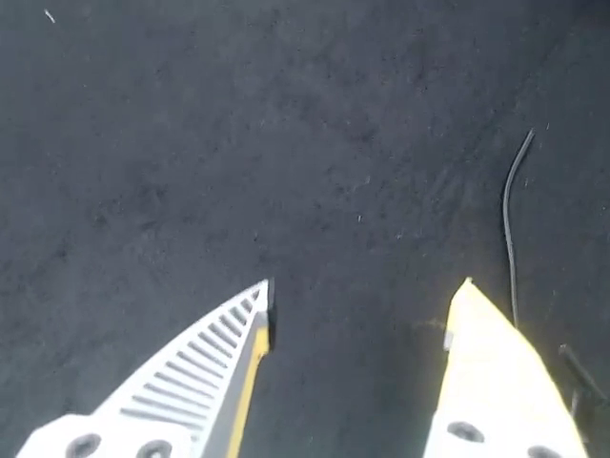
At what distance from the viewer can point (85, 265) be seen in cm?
22.6

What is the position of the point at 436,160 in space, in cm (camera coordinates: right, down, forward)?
(8.0, -3.6, 24.7)

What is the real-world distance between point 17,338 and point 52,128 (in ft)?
0.371

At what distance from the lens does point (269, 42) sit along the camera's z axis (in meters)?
0.260

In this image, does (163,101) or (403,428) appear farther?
(163,101)

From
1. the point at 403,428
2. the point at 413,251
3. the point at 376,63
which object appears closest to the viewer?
the point at 403,428

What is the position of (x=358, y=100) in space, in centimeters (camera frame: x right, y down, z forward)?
(3.7, -7.2, 25.3)

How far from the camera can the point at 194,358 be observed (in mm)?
95

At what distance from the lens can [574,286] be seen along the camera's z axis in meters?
0.234

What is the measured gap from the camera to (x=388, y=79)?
25.7cm

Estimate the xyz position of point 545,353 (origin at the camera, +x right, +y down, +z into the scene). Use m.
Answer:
(0.130, 0.067, 0.225)

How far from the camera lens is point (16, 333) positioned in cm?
21.7

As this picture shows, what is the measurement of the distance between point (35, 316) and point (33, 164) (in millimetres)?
82

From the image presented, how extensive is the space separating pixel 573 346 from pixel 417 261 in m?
0.090

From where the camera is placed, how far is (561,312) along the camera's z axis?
23.0cm

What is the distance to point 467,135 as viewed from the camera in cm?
25.1

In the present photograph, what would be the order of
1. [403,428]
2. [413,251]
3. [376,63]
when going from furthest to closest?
[376,63]
[413,251]
[403,428]

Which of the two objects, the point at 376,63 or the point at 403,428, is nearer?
the point at 403,428

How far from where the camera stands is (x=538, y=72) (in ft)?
0.866

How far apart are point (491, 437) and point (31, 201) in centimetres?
24.0

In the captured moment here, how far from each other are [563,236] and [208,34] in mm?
234

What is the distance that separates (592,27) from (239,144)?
23.7 centimetres

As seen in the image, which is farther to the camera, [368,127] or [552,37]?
[552,37]
